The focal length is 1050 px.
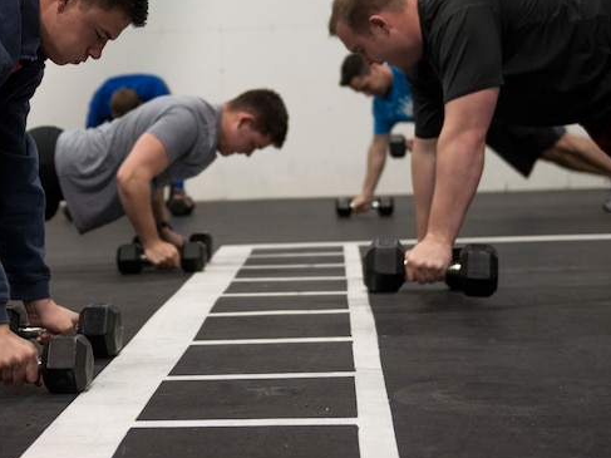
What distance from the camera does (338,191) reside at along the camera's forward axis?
8048 mm

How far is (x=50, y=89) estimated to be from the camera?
8.01m

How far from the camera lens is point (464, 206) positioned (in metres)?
2.76

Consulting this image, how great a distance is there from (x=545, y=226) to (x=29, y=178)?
3302mm

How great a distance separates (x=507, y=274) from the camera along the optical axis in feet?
11.3

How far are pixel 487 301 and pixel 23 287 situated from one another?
50.0 inches

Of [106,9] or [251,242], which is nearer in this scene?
[106,9]

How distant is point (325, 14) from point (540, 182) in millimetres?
2069

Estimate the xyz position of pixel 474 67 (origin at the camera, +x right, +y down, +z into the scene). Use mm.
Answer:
(438, -419, 2736)

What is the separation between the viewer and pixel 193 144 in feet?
12.4

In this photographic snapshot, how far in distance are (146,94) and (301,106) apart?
121 cm

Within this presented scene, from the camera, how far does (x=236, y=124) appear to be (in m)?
3.82

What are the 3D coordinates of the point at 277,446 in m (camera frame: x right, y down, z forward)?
(-0.04, 0.32, 1.53)

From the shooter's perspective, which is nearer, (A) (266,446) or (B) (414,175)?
(A) (266,446)

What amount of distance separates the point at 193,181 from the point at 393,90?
8.46 ft

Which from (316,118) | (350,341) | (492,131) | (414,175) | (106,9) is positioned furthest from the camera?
(316,118)

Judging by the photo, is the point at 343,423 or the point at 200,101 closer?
the point at 343,423

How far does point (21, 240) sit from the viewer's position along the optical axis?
2258 millimetres

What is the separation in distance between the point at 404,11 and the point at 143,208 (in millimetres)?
1222

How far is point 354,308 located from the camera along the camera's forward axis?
2.84 metres

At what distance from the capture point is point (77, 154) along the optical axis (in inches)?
153

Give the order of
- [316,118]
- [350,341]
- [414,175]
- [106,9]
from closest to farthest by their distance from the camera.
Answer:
1. [106,9]
2. [350,341]
3. [414,175]
4. [316,118]

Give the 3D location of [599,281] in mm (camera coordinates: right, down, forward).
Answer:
(880, 158, 3208)
